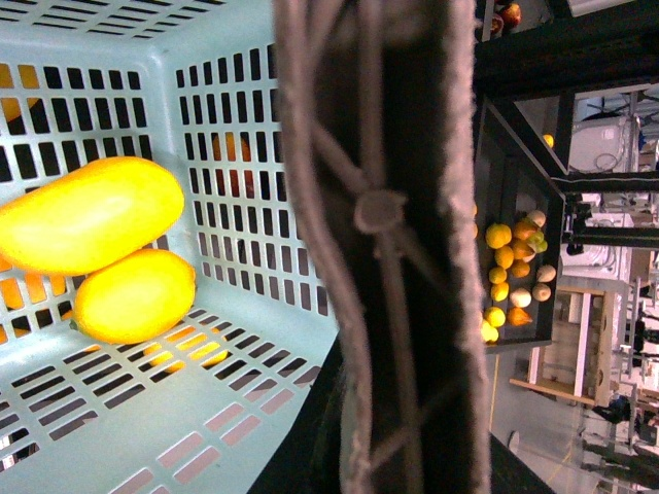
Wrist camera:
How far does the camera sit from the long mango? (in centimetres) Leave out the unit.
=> 23.8
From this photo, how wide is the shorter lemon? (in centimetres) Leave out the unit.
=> 6.0
